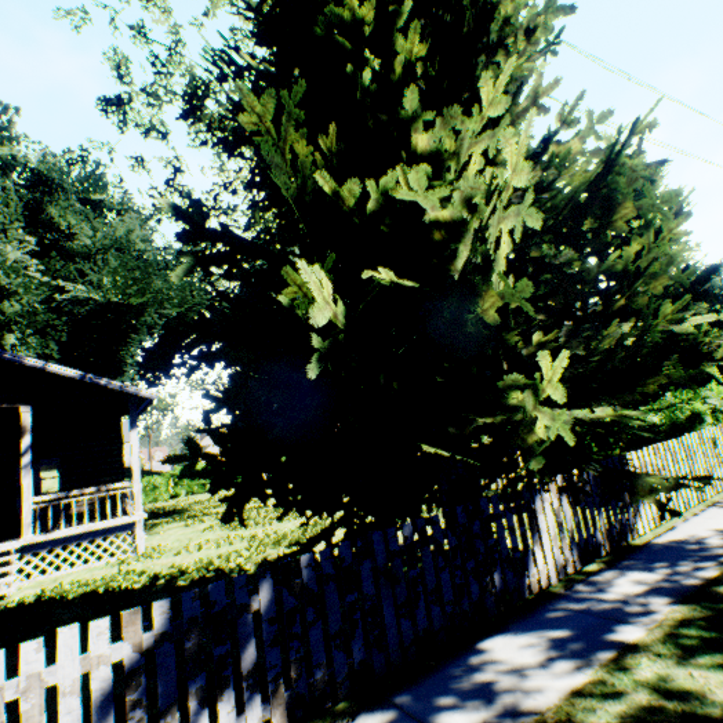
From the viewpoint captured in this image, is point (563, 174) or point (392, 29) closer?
point (563, 174)

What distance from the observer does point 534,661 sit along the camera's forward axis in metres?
3.83

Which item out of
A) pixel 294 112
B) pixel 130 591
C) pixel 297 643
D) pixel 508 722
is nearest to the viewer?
pixel 508 722

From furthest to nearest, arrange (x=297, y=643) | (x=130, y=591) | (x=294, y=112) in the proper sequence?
(x=130, y=591) → (x=294, y=112) → (x=297, y=643)

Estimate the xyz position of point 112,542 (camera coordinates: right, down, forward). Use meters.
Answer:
(-8.77, 6.41, 16.30)

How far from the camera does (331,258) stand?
4.11 m

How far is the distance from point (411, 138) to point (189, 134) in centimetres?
1582

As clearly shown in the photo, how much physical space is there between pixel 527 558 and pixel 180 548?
10211mm

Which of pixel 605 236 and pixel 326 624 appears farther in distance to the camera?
pixel 326 624

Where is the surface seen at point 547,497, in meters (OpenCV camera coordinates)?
(2.51, 1.82, 5.83)

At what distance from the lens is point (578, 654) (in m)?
3.81

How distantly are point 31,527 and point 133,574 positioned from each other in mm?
3632

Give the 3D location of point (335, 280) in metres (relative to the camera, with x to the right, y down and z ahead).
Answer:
(-0.28, -0.94, 5.13)

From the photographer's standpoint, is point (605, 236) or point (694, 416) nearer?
point (605, 236)

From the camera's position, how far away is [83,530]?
12.4 m

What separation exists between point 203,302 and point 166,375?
12.4 m

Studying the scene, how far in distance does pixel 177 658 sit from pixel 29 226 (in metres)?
34.5

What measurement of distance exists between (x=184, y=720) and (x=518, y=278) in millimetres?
5305

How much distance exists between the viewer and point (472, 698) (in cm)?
349

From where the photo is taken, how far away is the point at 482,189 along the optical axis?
154 inches

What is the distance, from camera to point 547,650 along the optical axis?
13.0 ft

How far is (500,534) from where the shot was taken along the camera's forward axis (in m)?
5.25

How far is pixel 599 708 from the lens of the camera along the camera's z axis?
309cm
